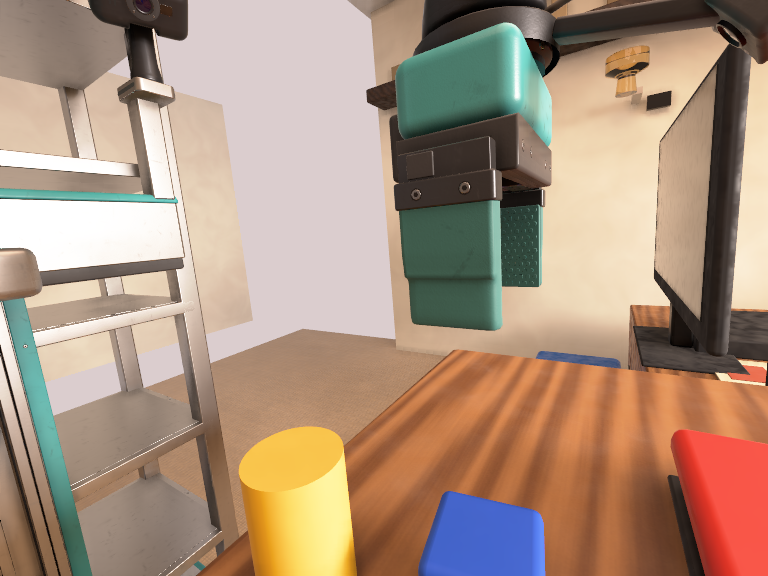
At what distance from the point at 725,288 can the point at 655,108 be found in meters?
1.661

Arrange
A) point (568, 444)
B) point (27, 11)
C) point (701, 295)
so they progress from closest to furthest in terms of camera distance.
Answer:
point (568, 444) < point (27, 11) < point (701, 295)

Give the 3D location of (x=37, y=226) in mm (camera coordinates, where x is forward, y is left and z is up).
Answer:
(465, 465, 83)

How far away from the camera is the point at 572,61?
2.009 m

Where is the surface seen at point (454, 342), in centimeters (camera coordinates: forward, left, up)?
(272.4, -55.4, -42.8)

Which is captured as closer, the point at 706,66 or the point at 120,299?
the point at 120,299

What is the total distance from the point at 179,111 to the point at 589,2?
3876 mm

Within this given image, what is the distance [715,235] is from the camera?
70.2cm

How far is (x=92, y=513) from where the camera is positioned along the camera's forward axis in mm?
852

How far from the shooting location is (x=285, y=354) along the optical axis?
314.2 cm

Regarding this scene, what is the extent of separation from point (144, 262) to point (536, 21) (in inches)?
25.11

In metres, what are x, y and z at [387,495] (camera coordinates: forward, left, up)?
(0.289, -0.003, -0.173)

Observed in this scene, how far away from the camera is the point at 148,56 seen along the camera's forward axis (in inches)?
21.42

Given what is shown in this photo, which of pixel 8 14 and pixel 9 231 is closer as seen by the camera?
pixel 9 231

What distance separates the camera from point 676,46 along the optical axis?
176.9cm

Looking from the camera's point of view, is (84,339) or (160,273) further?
(160,273)

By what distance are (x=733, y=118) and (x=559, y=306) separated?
1.749m

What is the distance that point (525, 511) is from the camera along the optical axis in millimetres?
201

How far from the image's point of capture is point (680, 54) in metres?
1.766

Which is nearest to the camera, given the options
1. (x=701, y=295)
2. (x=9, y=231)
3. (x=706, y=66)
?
(x=9, y=231)

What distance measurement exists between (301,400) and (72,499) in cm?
171.5

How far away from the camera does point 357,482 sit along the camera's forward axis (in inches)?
12.08

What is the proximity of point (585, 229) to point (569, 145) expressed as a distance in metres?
0.514
